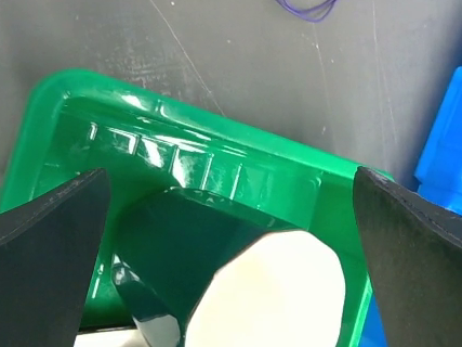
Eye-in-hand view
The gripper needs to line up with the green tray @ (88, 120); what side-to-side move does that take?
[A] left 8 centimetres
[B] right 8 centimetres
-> A
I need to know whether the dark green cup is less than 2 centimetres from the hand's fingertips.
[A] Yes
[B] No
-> B
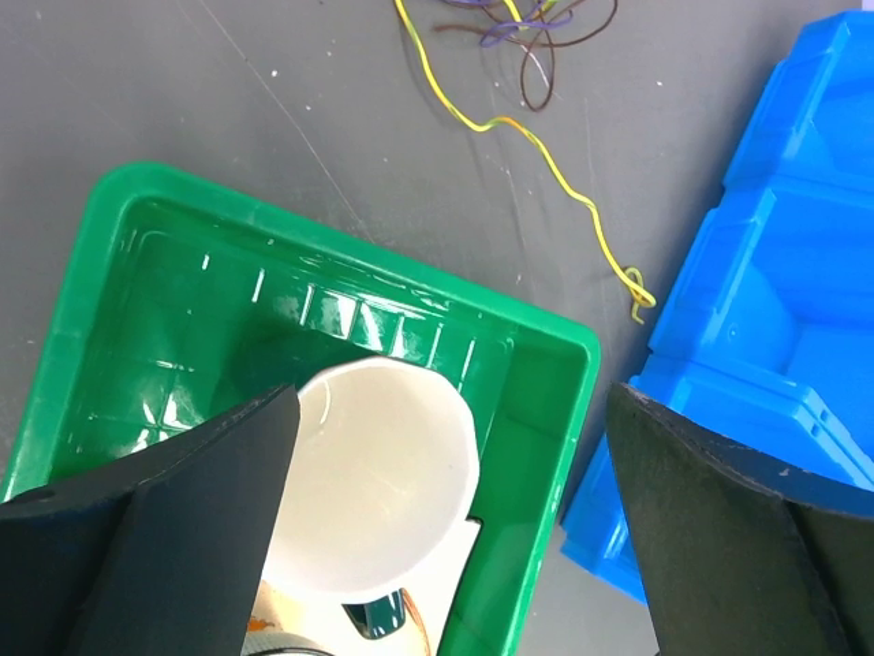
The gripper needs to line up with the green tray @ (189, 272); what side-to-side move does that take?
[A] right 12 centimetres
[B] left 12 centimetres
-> B
